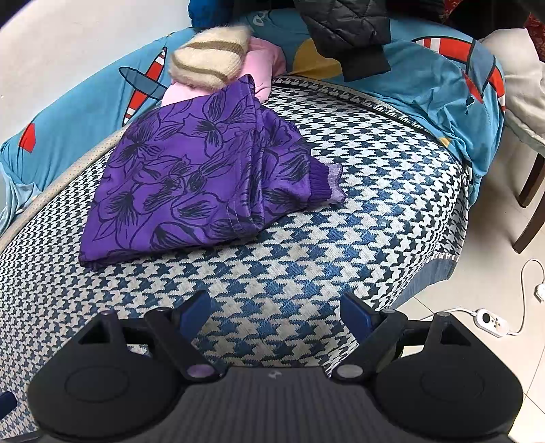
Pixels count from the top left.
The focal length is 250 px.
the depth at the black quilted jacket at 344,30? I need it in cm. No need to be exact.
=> I'd estimate 22 centimetres.
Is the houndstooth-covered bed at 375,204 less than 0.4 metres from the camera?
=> Yes.
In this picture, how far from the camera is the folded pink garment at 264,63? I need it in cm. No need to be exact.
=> Looks like 40 centimetres.
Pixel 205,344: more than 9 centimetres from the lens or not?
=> Yes.
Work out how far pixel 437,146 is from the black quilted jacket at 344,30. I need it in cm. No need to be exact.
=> It's about 20 centimetres.
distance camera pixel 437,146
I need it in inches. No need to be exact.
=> Estimated at 11 inches.
